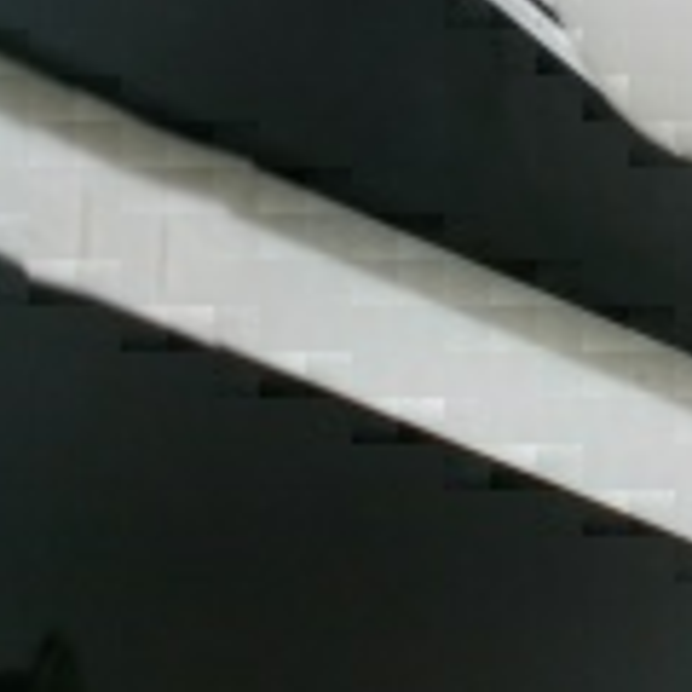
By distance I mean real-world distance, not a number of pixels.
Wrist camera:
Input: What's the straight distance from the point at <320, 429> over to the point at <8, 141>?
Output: 3.8 inches
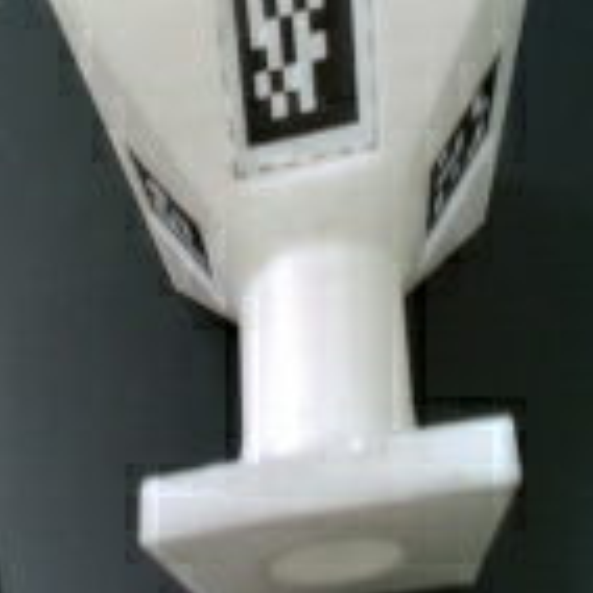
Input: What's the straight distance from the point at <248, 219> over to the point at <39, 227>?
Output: 4.2 inches
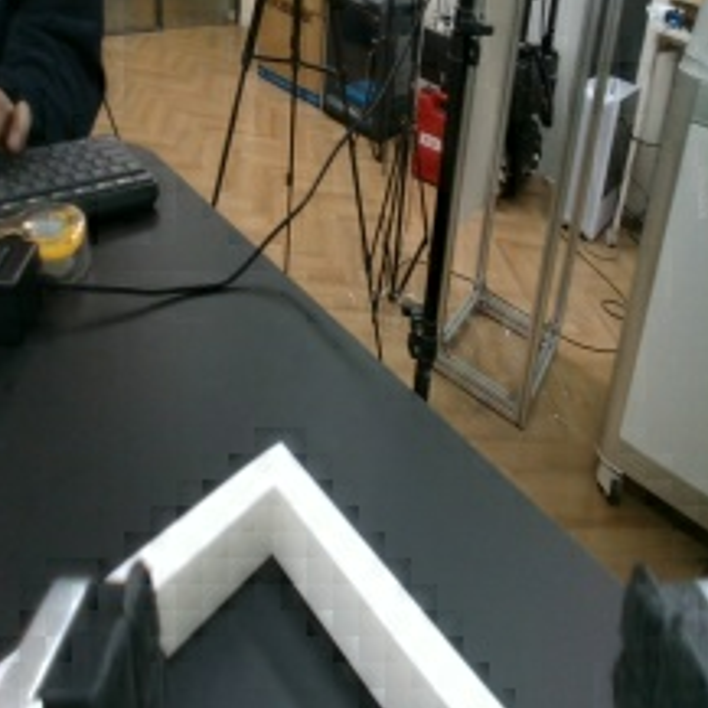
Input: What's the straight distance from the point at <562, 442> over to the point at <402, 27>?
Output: 84.4 inches
